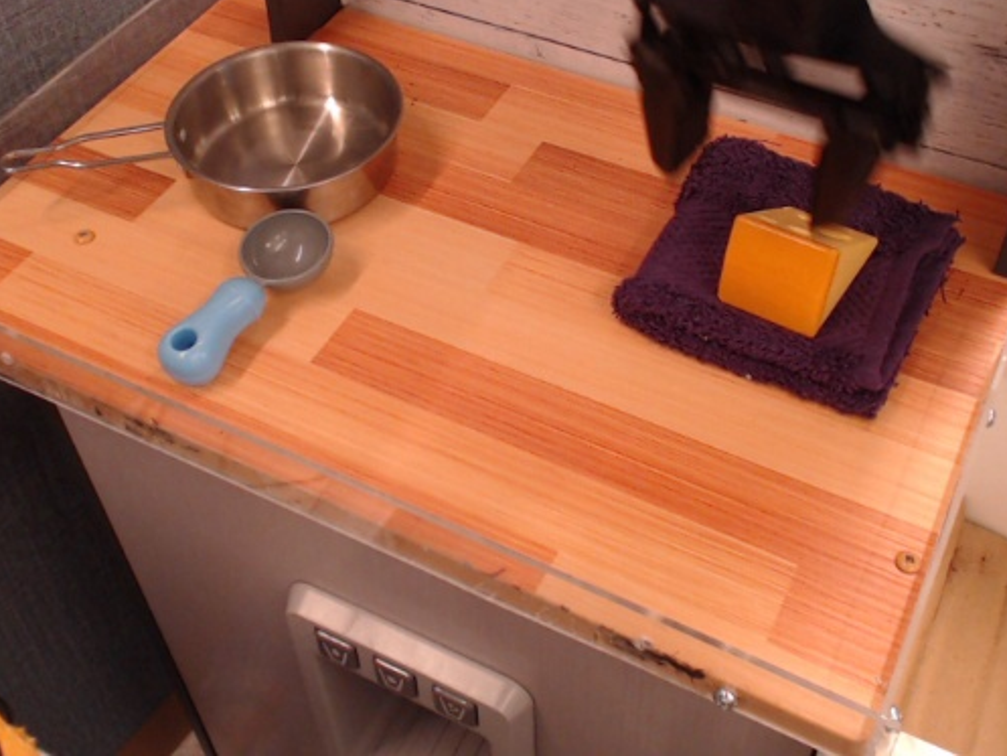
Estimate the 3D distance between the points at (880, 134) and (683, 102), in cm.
6.9
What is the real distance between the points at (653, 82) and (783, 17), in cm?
5.5
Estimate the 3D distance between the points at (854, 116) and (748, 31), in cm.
4.2
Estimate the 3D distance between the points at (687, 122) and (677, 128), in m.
0.008
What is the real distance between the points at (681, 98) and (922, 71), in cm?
8.1
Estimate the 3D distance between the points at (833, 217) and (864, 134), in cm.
3.8
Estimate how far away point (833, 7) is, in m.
0.377
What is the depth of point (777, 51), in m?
0.377
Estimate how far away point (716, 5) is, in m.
0.394
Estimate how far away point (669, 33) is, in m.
0.406
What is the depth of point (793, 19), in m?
0.369
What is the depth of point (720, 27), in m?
0.387
